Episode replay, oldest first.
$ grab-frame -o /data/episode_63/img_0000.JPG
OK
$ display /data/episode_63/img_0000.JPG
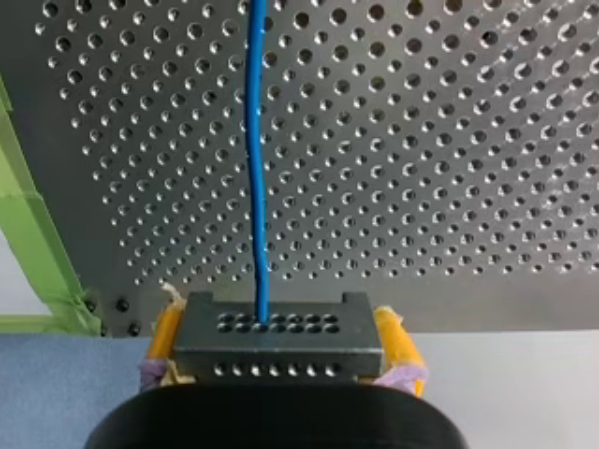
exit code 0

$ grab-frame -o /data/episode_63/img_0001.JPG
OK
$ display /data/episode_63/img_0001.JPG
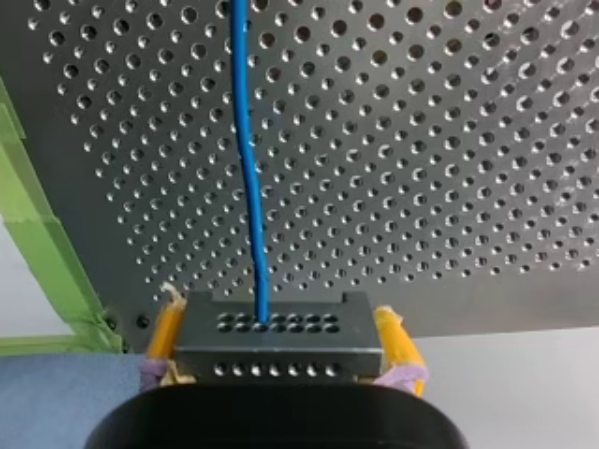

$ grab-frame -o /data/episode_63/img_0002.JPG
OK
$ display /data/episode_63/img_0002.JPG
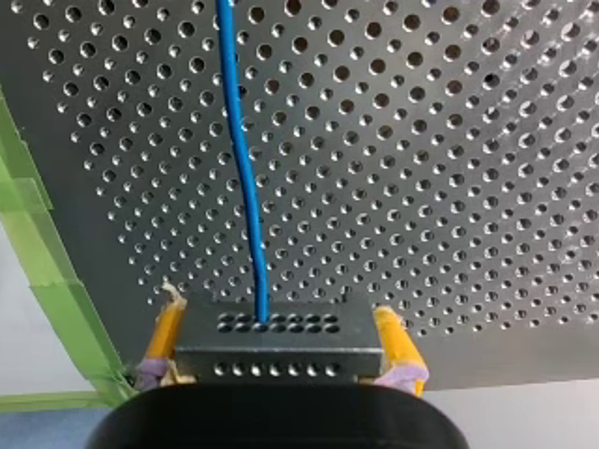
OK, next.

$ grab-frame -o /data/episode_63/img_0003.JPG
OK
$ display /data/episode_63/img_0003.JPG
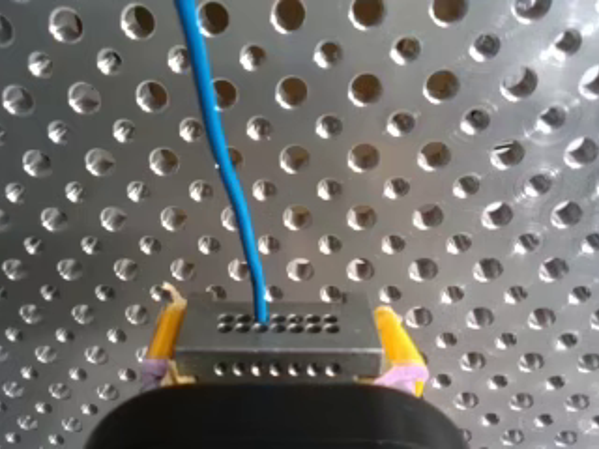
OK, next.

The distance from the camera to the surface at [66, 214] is 18.1cm.
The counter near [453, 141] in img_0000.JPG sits 34.0cm from the camera.
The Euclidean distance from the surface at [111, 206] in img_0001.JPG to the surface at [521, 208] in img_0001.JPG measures 27.0cm.
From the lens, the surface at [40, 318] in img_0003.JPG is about 20.5cm away.
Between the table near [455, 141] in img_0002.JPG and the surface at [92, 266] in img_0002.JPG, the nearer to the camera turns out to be the table near [455, 141] in img_0002.JPG.
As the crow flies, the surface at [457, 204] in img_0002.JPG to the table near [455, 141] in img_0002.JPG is 4.7cm.
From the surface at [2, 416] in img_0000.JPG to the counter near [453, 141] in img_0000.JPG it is 54.5cm.
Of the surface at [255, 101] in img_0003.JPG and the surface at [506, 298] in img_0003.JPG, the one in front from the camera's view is the surface at [255, 101] in img_0003.JPG.
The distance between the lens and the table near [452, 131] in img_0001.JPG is 33.6cm.
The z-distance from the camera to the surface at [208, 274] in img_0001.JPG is 42.3cm.
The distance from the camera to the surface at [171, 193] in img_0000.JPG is 38.4cm.
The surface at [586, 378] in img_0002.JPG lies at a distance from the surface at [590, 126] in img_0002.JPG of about 20.7cm.
